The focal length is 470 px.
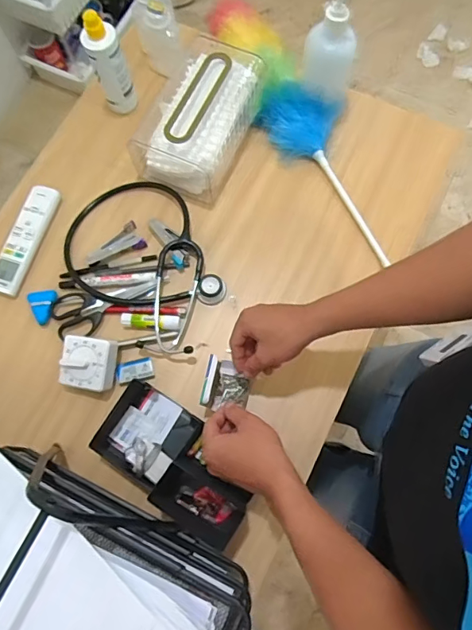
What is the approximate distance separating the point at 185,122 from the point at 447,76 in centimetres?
137.6

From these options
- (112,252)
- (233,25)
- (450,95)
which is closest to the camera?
(112,252)

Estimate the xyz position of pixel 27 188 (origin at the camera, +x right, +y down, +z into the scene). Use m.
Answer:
(-0.323, -0.197, 0.722)

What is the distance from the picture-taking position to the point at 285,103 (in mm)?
723

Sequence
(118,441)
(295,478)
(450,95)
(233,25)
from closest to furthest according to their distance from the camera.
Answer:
(295,478) → (118,441) → (233,25) → (450,95)

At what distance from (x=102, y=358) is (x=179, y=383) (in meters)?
0.111

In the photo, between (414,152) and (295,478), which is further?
(414,152)

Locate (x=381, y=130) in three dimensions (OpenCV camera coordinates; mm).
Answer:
(249, -316, 799)

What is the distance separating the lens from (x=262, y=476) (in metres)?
0.471

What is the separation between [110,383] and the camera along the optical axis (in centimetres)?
62.8

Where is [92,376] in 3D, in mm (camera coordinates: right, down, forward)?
(-190, 82, 618)

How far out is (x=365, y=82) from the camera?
1.675 m

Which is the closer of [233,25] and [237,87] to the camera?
[237,87]

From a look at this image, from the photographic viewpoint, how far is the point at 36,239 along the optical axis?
699 millimetres

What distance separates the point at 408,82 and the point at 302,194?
1214 mm

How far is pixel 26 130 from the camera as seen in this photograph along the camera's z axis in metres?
1.667

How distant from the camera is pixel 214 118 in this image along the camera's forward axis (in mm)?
676

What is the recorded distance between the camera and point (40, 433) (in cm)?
63.9

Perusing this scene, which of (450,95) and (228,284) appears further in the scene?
(450,95)

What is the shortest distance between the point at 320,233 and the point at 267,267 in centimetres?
9.6

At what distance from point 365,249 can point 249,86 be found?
29.8cm

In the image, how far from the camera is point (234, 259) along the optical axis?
70.8 centimetres

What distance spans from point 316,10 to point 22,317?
5.299ft
